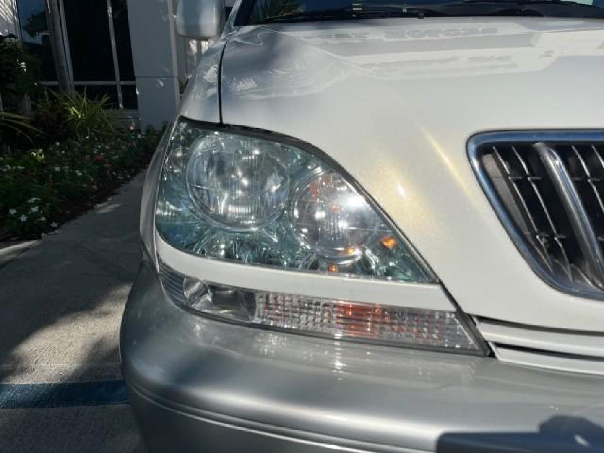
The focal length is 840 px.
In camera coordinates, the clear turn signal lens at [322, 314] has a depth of 4.0 ft.
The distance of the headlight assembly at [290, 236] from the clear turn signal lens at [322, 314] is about 0.4 ft.
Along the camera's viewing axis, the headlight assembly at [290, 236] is 4.0 ft out.
